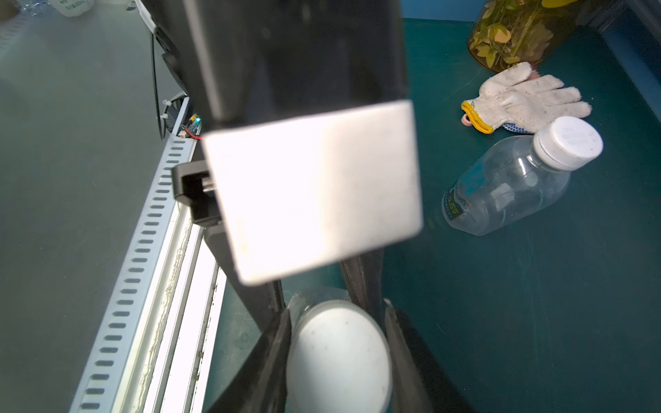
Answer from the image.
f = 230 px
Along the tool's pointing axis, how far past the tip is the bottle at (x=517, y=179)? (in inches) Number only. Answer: 5.3
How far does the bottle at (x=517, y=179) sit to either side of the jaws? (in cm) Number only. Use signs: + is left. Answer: -16.9
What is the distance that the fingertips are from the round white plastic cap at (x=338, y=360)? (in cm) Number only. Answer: 1.3
